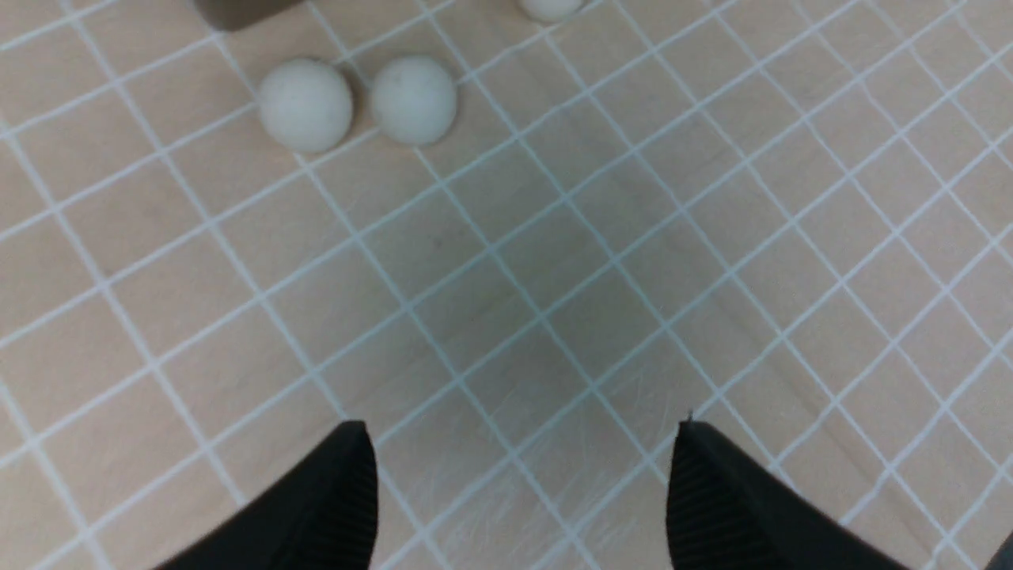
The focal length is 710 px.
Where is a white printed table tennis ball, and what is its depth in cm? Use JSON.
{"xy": [307, 109], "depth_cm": 30.3}
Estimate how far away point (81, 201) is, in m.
0.31
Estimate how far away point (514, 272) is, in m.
0.34
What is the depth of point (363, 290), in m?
0.32
